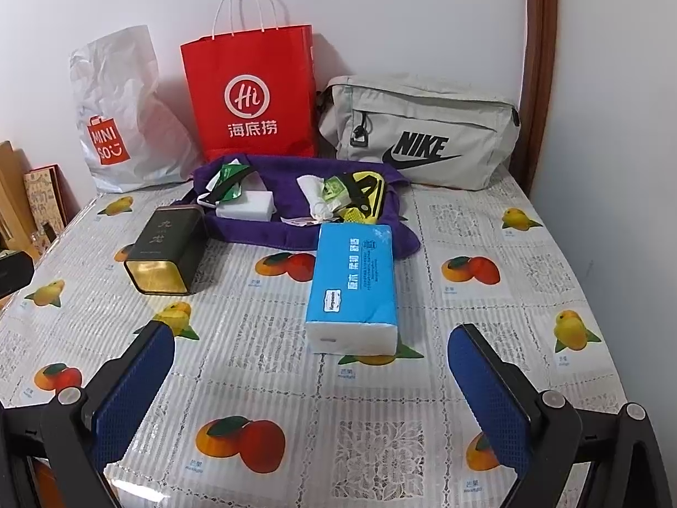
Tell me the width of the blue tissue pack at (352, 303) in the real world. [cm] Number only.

8.5

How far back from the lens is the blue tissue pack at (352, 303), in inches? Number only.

12.6

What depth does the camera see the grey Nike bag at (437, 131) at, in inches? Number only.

21.4

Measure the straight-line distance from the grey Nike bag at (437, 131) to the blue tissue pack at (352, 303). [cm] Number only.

37.3

